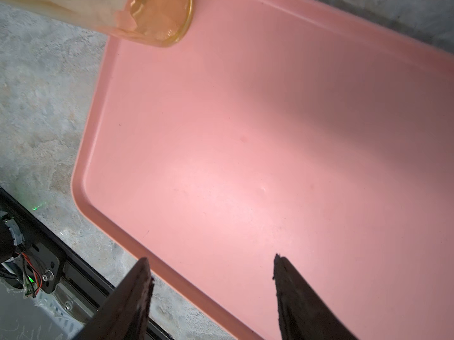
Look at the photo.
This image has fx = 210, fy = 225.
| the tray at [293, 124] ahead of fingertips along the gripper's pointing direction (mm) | 101 |
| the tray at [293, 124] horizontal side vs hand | right |
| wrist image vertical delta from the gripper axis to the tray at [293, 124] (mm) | up: 27 |
